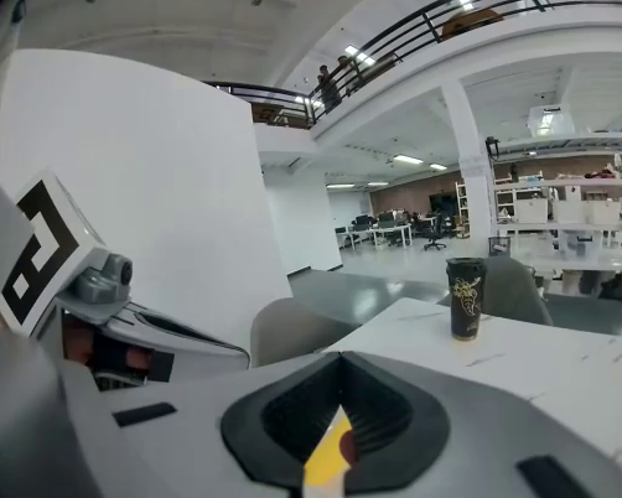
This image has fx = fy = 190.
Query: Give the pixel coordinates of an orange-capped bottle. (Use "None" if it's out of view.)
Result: None
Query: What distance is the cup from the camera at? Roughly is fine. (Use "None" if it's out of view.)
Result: 299 mm
